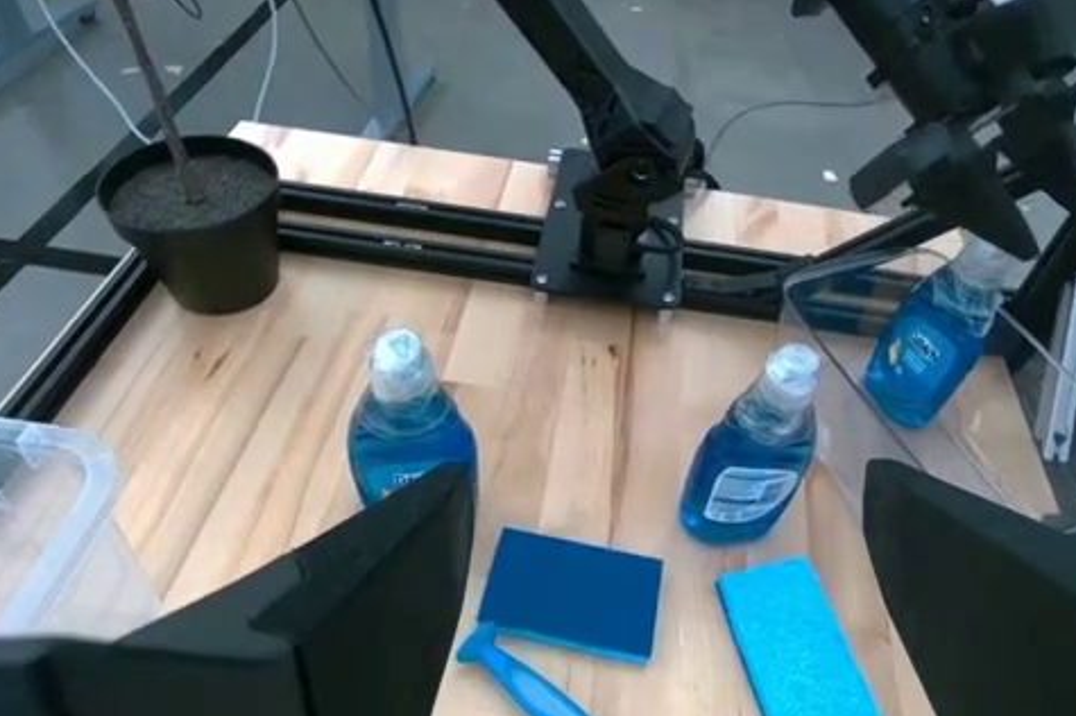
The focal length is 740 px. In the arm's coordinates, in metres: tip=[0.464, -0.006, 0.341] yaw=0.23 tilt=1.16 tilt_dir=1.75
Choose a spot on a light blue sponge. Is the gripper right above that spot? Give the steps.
Light blue sponge: pixel (807, 678)
Going straight down, the gripper lands: below the picture
Error right in the picture ≈ 0.142 m
Error up in the picture ≈ 0.118 m
Picture right, in the arm's axes = (cos(yaw), sin(yaw)) = (cos(0.23), sin(0.23)) = (0.974, 0.228)
Picture up, in the arm's axes = (-sin(yaw), cos(yaw)) = (-0.228, 0.974)
Move = error right * picture right + error up * picture up = 0.142 * (0.974, 0.228) + 0.118 * (-0.228, 0.974) = (0.111, 0.147) m
New position = tip + move = (0.464, -0.006) + (0.111, 0.147) = (0.575, 0.141) m
Length of the move = sqrt(0.111^2 + 0.147^2) = 0.184 m
Lined up (within 0.02 m)? 0.184 >= 0.02, so no
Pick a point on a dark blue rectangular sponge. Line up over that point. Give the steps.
Dark blue rectangular sponge: pixel (569, 594)
Going straight down, the gripper lands: below the picture
Error right in the picture ≈ 0.002 m
Error up in the picture ≈ 0.163 m
Picture right, in the arm's axes = (cos(yaw), sin(yaw)) = (cos(0.23), sin(0.23)) = (0.974, 0.228)
Picture up, in the arm's axes = (-sin(yaw), cos(yaw)) = (-0.228, 0.974)
Move = error right * picture right + error up * picture up = 0.002 * (0.974, 0.228) + 0.163 * (-0.228, 0.974) = (-0.035, 0.159) m
New position = tip + move = (0.464, -0.006) + (-0.035, 0.159) = (0.429, 0.153) m
Length of the move = sqrt((-0.035)^2 + 0.159^2) = 0.163 m
Already lined up (within 0.02 m)? 0.163 >= 0.02, so no
